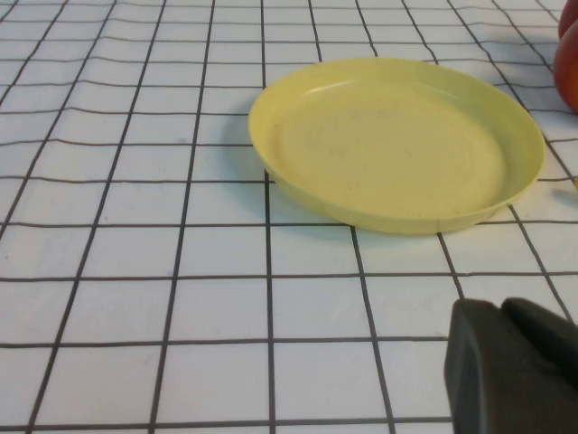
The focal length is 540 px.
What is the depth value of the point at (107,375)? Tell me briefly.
Roughly 0.240 m.

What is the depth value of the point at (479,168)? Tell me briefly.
Roughly 0.351 m.

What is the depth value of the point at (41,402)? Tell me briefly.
Roughly 0.230 m.

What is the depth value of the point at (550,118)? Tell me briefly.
Roughly 0.401 m.

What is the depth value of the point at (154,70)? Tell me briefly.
Roughly 0.446 m.

